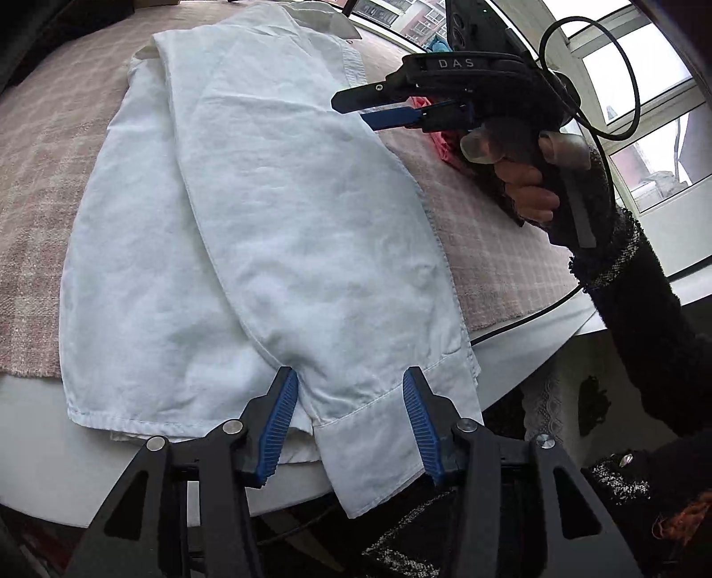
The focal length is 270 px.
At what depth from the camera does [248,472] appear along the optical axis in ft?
0.206

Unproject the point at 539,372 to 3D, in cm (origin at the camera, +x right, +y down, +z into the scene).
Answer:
(61.1, 23.7, 72.2)

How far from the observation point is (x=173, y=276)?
0.358 feet

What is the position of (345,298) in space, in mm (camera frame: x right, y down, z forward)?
(-4, -1, 154)

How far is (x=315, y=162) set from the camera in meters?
0.167

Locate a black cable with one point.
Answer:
(534, 315)

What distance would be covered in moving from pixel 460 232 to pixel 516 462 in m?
0.239

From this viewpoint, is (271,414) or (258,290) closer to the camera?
(271,414)

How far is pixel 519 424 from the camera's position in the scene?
0.738m

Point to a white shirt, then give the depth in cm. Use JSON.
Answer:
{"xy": [267, 199], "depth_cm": 14.2}

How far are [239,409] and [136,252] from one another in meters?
0.089

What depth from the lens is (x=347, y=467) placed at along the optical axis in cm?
12.7

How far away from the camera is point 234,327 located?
120 millimetres

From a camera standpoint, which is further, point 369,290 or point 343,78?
point 343,78

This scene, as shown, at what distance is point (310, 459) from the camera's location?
124 millimetres

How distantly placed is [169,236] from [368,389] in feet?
0.427

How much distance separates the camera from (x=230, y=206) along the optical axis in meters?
0.128

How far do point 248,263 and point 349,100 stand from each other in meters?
0.140

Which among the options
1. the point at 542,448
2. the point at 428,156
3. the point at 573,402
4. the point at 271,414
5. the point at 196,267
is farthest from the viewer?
the point at 573,402
